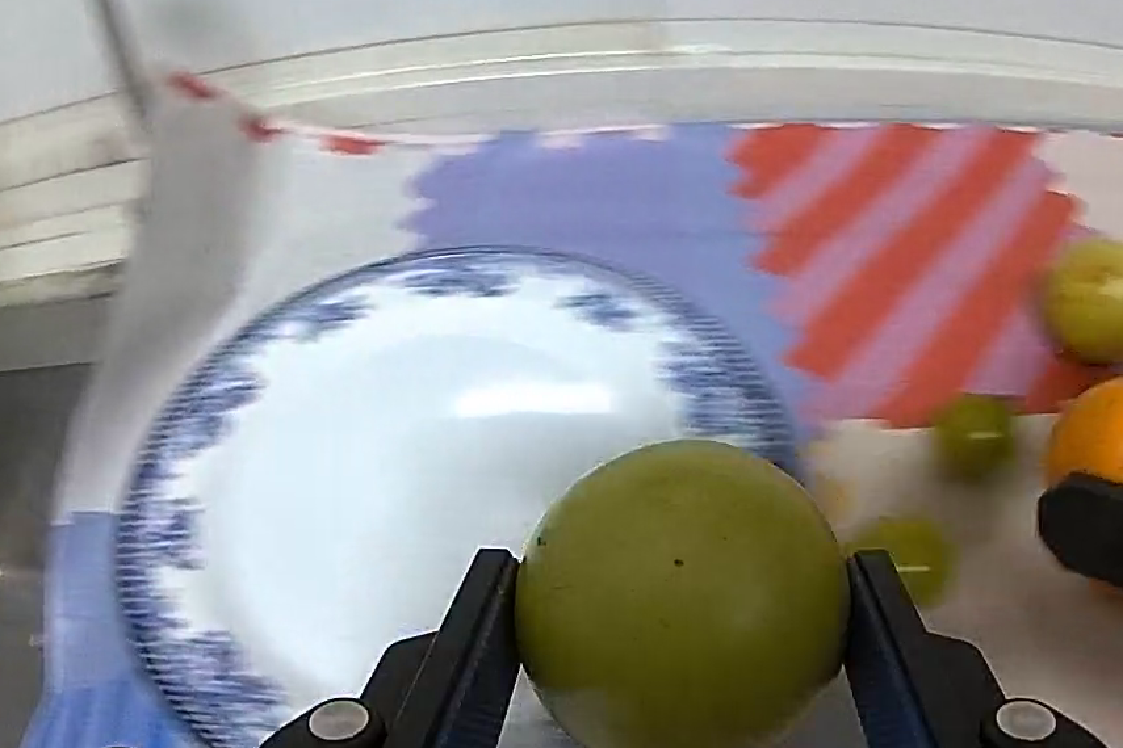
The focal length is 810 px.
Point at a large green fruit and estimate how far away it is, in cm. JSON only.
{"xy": [683, 604], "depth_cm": 9.7}
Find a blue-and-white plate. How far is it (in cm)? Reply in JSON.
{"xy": [373, 444], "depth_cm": 26.2}
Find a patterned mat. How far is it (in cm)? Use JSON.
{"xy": [900, 260], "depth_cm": 34.0}
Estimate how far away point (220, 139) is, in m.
0.304
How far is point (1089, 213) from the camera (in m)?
0.376
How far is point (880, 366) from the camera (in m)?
0.295
